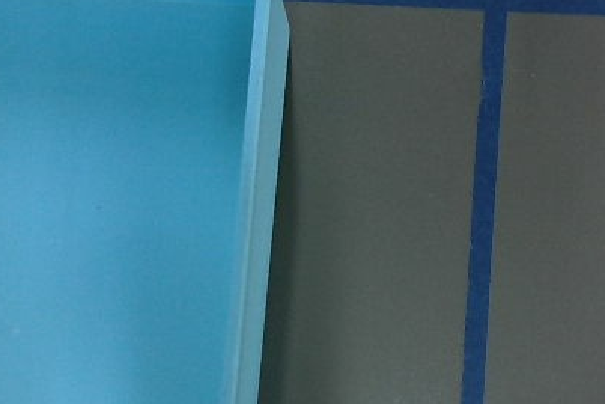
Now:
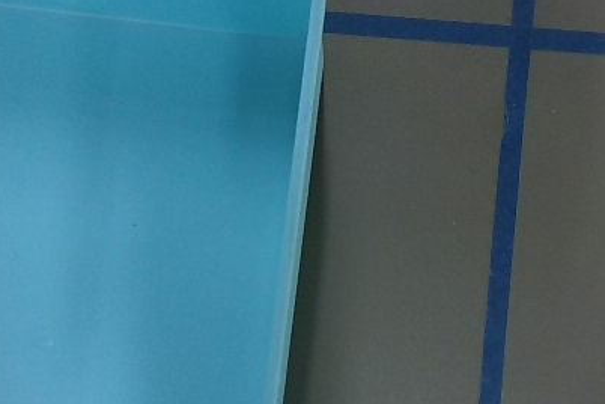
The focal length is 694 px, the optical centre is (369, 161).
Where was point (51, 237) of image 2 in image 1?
[14, 222]
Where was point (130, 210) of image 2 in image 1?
[94, 192]
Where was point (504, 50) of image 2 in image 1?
[480, 13]
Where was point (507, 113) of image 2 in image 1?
[484, 79]
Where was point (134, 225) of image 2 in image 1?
[99, 207]
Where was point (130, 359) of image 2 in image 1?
[100, 346]
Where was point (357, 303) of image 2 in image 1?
[333, 281]
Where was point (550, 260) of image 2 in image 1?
[532, 230]
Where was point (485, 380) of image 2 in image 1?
[468, 357]
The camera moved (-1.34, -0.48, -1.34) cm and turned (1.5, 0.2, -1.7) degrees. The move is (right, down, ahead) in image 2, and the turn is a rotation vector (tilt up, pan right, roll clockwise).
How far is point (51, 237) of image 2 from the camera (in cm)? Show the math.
In image 1: (14, 222)
Lens distortion: small
Without the rotation = (14, 222) rotated by (-1.5, -0.2, 1.7) degrees = (8, 230)
Parallax in x = 8 - 51 = -43 px
Pixels from centre = 8 - 369 = -361 px
Depth = (focal length · move right - pixels from centre · move ahead) / parallax = (694 · (-1.34) - (-361) · (-1.34)) / (-43) = (-929.96 - 483.74) / (-43) = -1413.7 / (-43) = 32.9 cm
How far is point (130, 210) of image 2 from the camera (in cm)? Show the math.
In image 1: (94, 192)
Lens distortion: small
Without the rotation = (94, 192) rotated by (-1.5, -0.2, 1.7) degrees = (90, 202)
Parallax in x = 90 - 130 = -40 px
Pixels from centre = 90 - 369 = -279 px
Depth = (focal length · move right - pixels from centre · move ahead) / parallax = (694 · (-1.34) - (-279) · (-1.34)) / (-40) = (-929.96 - 373.86) / (-40) = -1303.82 / (-40) = 32.6 cm
